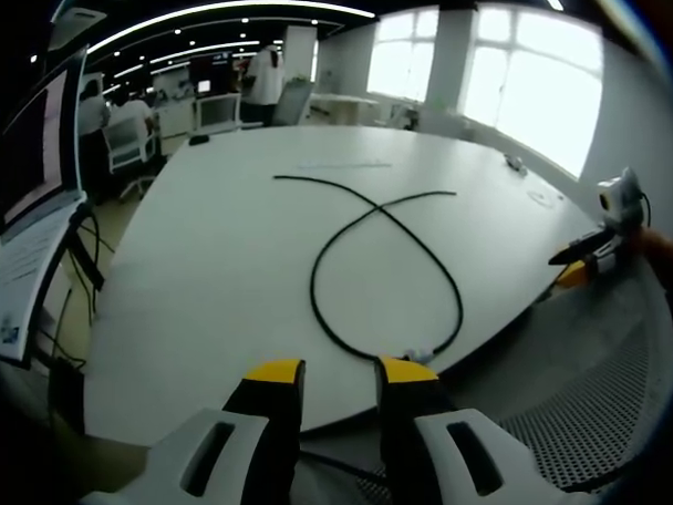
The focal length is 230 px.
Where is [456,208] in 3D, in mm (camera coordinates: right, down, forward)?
(308, -113, 538)

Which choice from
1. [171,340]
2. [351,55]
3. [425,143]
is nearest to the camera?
[171,340]

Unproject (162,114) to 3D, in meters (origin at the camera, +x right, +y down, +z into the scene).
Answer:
(-3.513, -2.777, 3.108)

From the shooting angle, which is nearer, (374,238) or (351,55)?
(374,238)

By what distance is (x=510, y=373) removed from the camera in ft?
0.712

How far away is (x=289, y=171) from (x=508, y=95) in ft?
8.933

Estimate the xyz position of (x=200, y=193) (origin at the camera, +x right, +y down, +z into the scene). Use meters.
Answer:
(-0.327, -0.143, 0.485)

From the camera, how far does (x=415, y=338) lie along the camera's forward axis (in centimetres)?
26.4

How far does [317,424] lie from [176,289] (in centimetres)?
25.7

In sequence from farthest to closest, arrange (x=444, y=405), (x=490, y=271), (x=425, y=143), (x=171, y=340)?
(x=425, y=143) > (x=490, y=271) > (x=171, y=340) > (x=444, y=405)

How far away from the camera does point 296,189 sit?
0.519 metres

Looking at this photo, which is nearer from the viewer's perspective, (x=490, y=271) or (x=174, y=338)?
(x=174, y=338)

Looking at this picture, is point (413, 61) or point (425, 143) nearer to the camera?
point (425, 143)

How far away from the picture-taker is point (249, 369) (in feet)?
0.708

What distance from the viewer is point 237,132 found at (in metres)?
0.960

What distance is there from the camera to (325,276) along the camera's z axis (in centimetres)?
33.0

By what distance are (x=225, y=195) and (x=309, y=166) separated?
0.846ft

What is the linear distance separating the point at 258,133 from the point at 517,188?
4.045ft

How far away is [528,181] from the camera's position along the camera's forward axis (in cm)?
103.4

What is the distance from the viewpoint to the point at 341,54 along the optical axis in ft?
12.568

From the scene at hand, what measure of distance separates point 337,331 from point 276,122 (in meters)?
1.531

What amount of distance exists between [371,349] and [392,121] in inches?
87.74

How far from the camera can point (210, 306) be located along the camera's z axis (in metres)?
0.268
